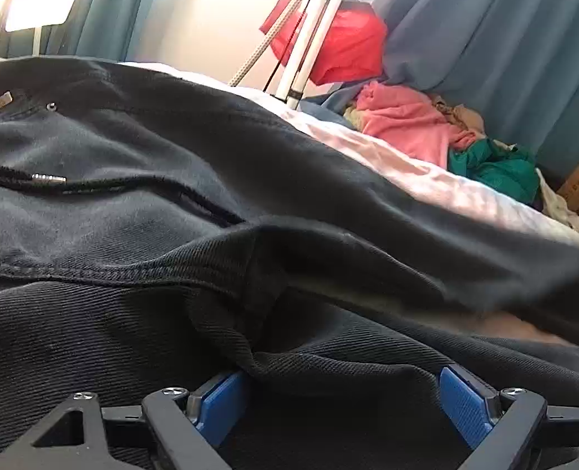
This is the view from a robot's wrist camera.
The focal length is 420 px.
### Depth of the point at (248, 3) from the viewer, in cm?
144.9

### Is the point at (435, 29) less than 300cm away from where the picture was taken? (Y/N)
Y

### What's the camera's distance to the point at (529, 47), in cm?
137.3

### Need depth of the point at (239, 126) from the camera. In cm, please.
28.6

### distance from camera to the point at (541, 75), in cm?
142.8

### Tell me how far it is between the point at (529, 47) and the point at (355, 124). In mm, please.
856

